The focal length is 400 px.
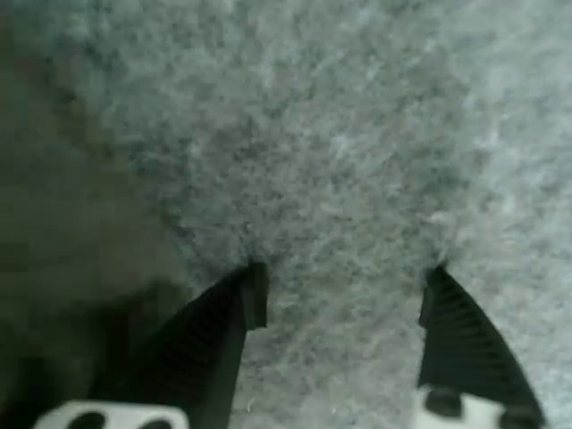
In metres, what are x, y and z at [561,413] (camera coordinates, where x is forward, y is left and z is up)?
(0.167, -0.115, -0.082)

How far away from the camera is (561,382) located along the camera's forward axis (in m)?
0.152

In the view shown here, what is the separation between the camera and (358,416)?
0.538 ft

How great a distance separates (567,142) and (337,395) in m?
0.114

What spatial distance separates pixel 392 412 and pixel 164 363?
0.114 meters

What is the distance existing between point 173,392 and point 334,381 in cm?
8.2

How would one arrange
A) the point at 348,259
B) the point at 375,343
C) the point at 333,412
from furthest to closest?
1. the point at 333,412
2. the point at 375,343
3. the point at 348,259

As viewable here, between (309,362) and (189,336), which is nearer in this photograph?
(189,336)

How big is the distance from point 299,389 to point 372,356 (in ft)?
0.104

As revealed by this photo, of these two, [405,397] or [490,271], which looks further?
[405,397]

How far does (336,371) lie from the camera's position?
5.73 inches

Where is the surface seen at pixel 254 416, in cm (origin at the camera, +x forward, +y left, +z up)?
(16.2, 1.2, -8.1)

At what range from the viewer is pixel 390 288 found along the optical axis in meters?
0.121

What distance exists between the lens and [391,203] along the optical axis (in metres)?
0.107

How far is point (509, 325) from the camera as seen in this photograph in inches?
5.19

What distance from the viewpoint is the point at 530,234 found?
0.110 metres

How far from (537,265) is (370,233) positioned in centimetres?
5.0

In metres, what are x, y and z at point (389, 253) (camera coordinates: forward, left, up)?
(0.114, -0.030, -0.011)

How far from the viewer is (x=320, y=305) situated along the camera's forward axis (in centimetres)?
12.5

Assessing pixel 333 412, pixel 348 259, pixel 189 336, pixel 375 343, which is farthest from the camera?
pixel 333 412

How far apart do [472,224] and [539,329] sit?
54 millimetres

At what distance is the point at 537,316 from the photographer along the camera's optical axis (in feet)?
0.425
